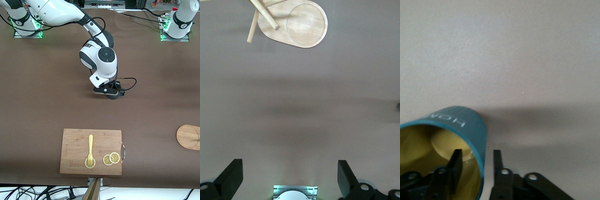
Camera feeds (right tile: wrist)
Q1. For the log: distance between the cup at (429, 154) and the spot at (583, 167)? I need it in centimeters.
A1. 19.7 cm

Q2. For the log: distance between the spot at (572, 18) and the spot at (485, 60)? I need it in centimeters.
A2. 11.5 cm

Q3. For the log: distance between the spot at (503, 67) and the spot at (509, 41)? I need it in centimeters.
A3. 3.2 cm

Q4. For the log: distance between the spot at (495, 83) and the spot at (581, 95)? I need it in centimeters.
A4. 10.8 cm

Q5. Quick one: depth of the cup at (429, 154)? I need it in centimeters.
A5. 18.9 cm

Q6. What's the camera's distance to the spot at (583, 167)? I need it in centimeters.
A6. 21.5 cm

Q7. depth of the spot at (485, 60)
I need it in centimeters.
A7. 19.9 cm

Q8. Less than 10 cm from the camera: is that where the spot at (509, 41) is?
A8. no

